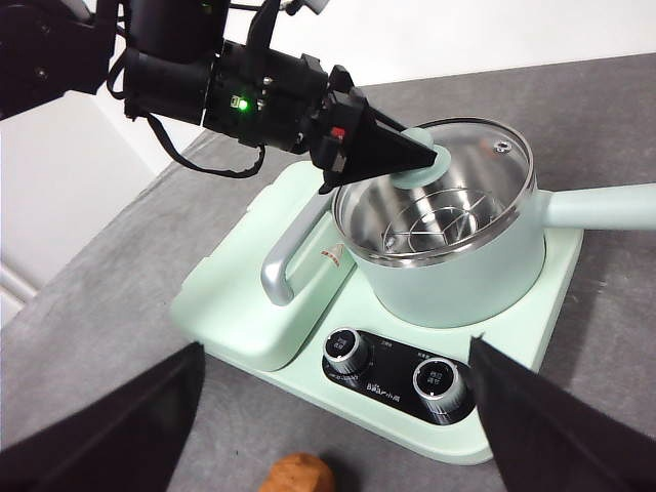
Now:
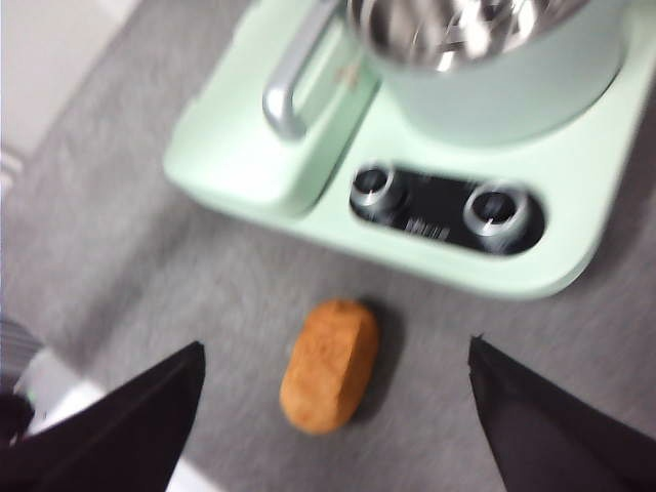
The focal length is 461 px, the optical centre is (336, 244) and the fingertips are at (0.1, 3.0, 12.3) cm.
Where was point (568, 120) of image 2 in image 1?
[497, 314]
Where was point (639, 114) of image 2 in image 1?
[554, 312]
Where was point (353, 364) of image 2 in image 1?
out of view
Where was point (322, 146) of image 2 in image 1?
[305, 310]
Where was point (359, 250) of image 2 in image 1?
[327, 404]
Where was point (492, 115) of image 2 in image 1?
[438, 301]
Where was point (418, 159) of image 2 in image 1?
[381, 330]
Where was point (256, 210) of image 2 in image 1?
[243, 359]
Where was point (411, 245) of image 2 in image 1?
[370, 404]
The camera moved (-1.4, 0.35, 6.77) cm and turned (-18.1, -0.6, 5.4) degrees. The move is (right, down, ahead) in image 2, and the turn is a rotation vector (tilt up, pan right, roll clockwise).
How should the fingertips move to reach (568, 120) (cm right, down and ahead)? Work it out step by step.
In image 1: (497, 314)
Lens distortion: small
Corrected for the turn = (497, 314) rotated by (18.1, 0.6, -5.4) degrees = (503, 151)
Parallax in x = 503 - 568 = -65 px
Pixels from centre = 503 - 336 = 167 px
Depth = (focal length × move right - pixels from centre × move ahead) / parallax = (461 × (-1.4) - 167 × 6.77) / (-65) = (-645.4 - 1130.59) / (-65) = -1775.99 / (-65) = 27.3 cm
Right of the camera = (x - centre x) × depth / focal length = (568 - 336) × 27.3 / 461 = 13.7 cm
Down from the camera = (y - centre y) × depth / focal length = (120 - 244) × 27.3 / 461 = -7.3 cm
From the fingertips = (right, down, depth) - fingertips = (13.7, -7.3, 27.3) - (0.1, 3.0, 12.3) = (13.6, -10.3, 15.0) cm
Is that point where the fingertips would close? no
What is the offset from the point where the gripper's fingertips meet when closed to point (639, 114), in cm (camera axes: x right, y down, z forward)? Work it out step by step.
In image 1: (554, 312)
Lens distortion: small
Corrected for the turn = (554, 312) rotated by (18.1, 0.6, -5.4) degrees = (561, 144)
Parallax in x = 561 - 639 = -78 px
Pixels from centre = 561 - 336 = 225 px
Depth = (focal length × move right - pixels from centre × move ahead) / parallax = (461 × (-1.4) - 225 × 6.77) / (-78) = (-645.4 - 1523.25) / (-78) = -2168.65 / (-78) = 27.8 cm
Right of the camera = (x - centre x) × depth / focal length = (639 - 336) × 27.8 / 461 = 18.3 cm
Down from the camera = (y - centre y) × depth / focal length = (114 - 244) × 27.8 / 461 = -7.8 cm
From the fingertips = (right, down, depth) - fingertips = (18.3, -7.8, 27.8) - (0.1, 3.0, 12.3) = (18.2, -10.8, 15.5) cm
Is that point where the fingertips would close? no
